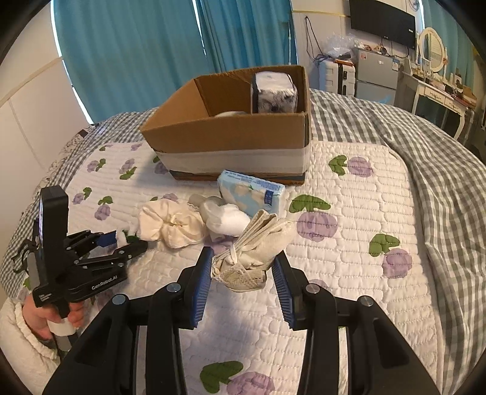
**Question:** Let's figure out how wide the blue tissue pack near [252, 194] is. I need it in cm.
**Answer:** 4.1 centimetres.

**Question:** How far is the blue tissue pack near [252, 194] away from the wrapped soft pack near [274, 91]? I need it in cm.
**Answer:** 11.3 centimetres.

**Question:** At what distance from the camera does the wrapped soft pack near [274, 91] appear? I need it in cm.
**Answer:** 17.1 centimetres.

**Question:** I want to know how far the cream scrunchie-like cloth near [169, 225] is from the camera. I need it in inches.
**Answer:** 8.5 inches.

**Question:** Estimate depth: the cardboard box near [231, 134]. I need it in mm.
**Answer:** 194 millimetres.

